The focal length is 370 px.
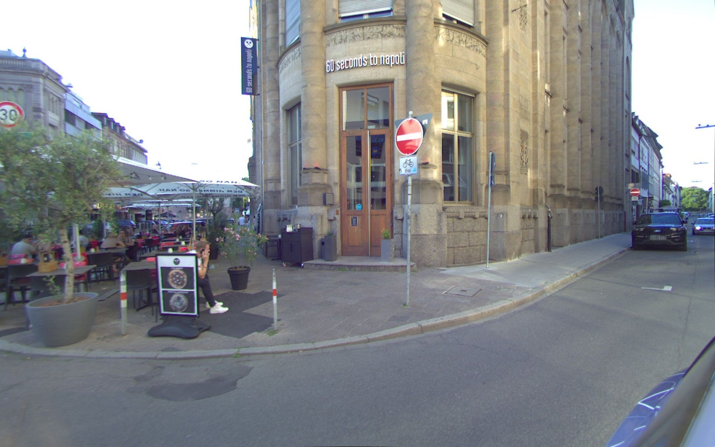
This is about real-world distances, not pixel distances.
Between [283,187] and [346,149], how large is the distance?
3.51 m

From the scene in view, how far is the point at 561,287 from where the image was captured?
8198mm

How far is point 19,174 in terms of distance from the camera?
4.30m

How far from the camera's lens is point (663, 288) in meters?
7.69

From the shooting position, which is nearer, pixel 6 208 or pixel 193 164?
pixel 6 208

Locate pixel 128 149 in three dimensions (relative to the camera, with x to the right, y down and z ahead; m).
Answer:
(-43.04, -12.80, 70.96)

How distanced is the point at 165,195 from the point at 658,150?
79.3 m

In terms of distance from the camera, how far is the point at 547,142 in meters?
15.2

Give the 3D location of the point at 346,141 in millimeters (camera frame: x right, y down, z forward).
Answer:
(-184, -2316, 11501)

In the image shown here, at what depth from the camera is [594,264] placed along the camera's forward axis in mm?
11461

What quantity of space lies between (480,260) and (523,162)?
410 centimetres

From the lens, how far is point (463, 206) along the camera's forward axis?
36.9 feet

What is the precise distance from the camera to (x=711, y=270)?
9.92 m

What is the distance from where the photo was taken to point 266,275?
9.25m

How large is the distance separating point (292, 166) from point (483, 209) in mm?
7017

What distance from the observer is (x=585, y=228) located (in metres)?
20.2

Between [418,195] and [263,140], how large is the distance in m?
6.96

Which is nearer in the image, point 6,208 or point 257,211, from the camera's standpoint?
point 6,208

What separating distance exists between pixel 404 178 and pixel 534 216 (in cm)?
664

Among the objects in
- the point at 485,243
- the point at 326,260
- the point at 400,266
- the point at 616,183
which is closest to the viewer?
the point at 400,266

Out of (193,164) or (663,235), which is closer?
(193,164)

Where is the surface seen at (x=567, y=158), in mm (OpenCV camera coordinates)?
(11812, -3192, 20327)

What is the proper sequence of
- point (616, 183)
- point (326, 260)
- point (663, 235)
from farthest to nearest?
point (616, 183) → point (663, 235) → point (326, 260)
